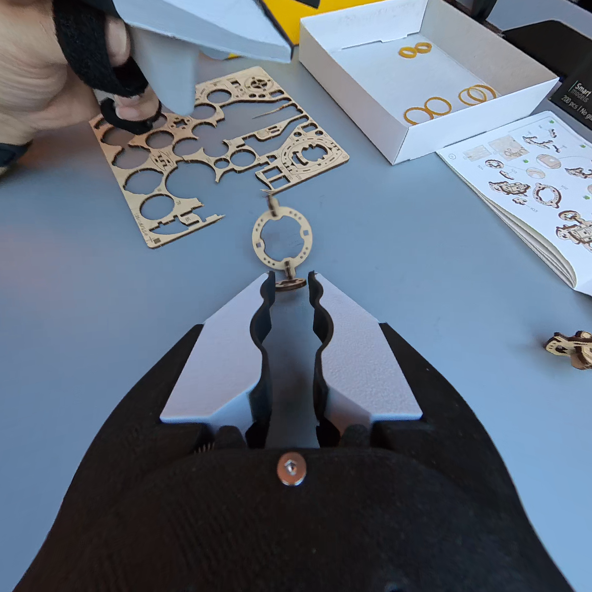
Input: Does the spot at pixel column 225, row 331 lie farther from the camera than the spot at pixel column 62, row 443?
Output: No.
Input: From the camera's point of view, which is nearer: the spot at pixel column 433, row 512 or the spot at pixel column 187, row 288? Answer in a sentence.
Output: The spot at pixel column 433, row 512 is nearer.
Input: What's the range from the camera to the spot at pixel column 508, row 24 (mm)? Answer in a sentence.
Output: Its depth is about 329 millimetres.
